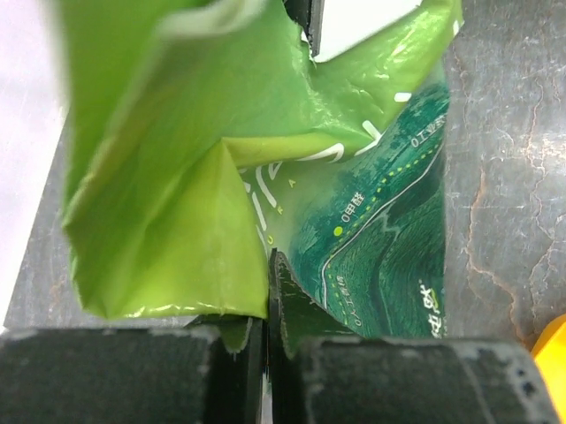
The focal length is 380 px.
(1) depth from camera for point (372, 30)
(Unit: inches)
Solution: 5.6in
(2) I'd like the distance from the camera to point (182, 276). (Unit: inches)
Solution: 3.6in
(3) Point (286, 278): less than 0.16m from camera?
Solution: yes
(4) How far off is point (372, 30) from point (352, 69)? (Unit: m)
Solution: 0.015m
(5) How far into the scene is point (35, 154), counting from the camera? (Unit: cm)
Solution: 51.4cm
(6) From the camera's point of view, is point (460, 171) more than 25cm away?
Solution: yes
